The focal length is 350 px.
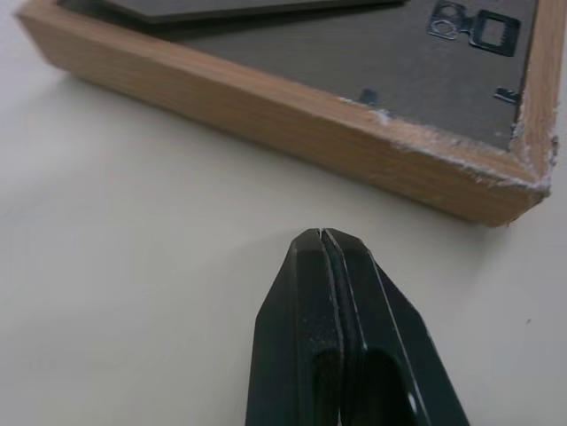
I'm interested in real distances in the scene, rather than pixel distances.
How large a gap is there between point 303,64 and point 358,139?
3.2 cm

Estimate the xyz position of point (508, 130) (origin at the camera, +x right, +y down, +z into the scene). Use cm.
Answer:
(6.6, -2.5, 10.2)

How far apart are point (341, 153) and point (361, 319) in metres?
0.059

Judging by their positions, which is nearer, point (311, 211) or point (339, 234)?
point (339, 234)

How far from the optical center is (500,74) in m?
0.114

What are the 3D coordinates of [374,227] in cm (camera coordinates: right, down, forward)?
(2.9, 0.4, 11.2)

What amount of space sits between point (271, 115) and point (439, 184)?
53 millimetres

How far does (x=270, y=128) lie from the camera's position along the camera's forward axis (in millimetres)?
110

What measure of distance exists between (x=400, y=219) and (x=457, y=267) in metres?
0.022

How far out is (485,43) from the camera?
0.401 feet

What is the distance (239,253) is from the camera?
0.106 m

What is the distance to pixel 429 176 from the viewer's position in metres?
0.098

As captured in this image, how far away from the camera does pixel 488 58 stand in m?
0.118

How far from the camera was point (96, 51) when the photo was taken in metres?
0.116

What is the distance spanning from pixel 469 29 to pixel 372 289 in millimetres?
114

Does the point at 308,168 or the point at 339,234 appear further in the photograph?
the point at 308,168

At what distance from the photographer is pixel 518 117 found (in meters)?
0.103

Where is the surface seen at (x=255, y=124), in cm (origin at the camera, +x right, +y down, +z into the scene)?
(-0.9, -2.8, 11.1)

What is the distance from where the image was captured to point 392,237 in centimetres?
11.0

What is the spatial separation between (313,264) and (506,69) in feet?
0.330
